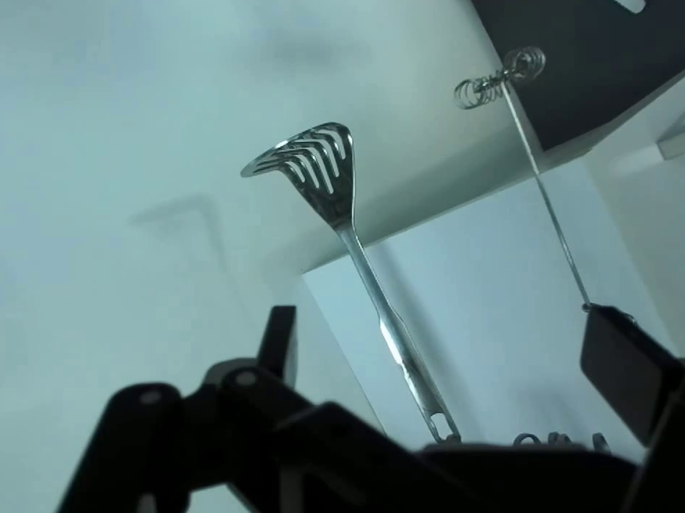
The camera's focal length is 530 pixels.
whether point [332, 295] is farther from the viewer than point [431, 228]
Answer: yes
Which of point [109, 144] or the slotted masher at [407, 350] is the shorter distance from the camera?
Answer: slotted masher at [407, 350]
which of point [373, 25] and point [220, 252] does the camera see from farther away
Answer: point [373, 25]
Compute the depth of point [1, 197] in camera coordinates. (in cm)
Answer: 42.5
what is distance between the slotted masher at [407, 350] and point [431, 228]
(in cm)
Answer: 10.2
